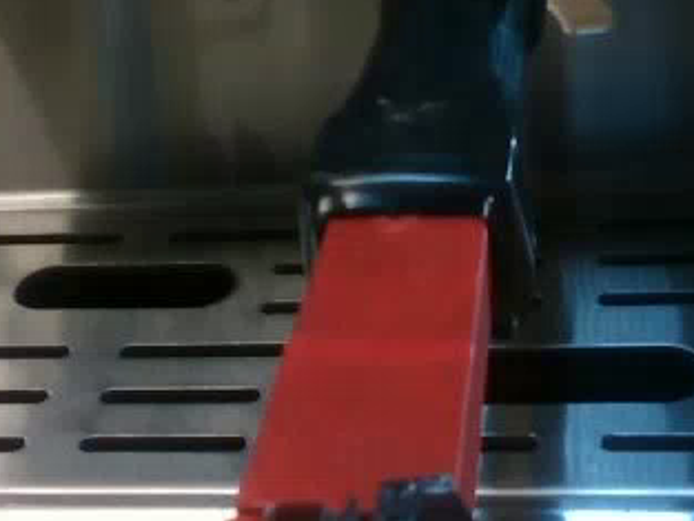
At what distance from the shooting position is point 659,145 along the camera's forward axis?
0.34 m

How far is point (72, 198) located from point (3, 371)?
7.1cm

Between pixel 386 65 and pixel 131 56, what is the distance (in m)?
0.18

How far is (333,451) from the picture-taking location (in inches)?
4.92

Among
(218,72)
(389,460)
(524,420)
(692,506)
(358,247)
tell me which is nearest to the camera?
(389,460)

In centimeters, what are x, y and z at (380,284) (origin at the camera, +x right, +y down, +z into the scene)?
(0.4, 0.3, 14.5)

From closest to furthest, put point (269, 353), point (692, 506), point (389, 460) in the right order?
point (389, 460)
point (692, 506)
point (269, 353)

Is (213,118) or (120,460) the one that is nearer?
(120,460)

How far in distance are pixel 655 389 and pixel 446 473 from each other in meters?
0.18

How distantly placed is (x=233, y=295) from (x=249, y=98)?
5.4cm

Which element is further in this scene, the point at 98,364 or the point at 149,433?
the point at 98,364

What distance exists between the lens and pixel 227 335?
313mm

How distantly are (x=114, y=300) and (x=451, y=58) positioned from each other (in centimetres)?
17.6

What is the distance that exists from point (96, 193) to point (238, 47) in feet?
0.20

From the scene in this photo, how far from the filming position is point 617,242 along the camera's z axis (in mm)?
325

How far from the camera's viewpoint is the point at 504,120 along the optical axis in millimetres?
166

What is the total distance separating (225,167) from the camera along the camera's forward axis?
360 millimetres

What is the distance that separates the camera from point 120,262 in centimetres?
34.7

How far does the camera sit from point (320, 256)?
5.97 inches

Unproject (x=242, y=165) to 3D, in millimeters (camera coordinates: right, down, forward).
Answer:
(-28, -25, 359)

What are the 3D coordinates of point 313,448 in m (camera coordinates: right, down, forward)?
(-0.003, 0.018, 0.126)

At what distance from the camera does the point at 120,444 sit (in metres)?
0.29

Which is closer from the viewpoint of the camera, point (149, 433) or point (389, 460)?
point (389, 460)
